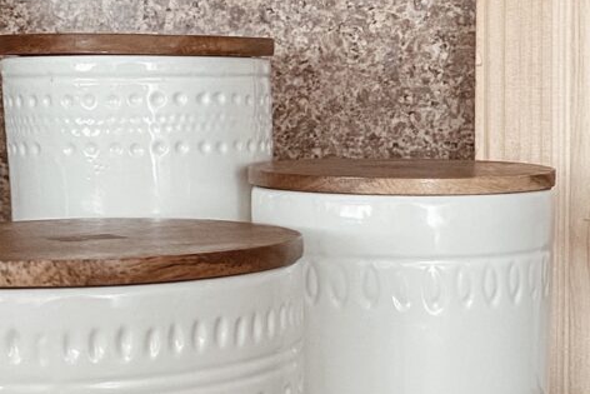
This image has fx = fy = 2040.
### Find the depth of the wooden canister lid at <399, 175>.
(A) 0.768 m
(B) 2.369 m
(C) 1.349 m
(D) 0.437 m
(A)

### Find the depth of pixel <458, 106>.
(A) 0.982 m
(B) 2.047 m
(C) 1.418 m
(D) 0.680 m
(A)

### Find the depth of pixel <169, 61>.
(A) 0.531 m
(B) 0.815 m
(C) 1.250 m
(B)

